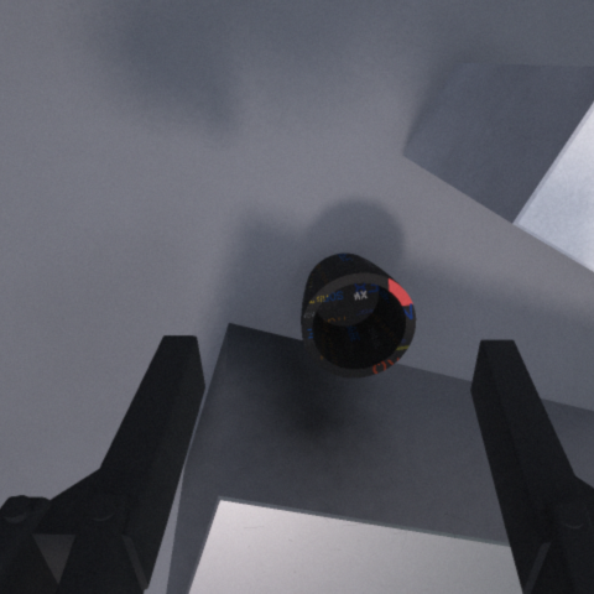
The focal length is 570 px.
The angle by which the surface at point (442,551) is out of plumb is 90 degrees.
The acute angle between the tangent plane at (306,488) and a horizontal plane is 90 degrees.
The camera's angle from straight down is 23 degrees.
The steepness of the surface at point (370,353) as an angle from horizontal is 85 degrees.
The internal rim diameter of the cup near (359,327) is 38 mm.
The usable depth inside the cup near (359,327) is 33 mm.
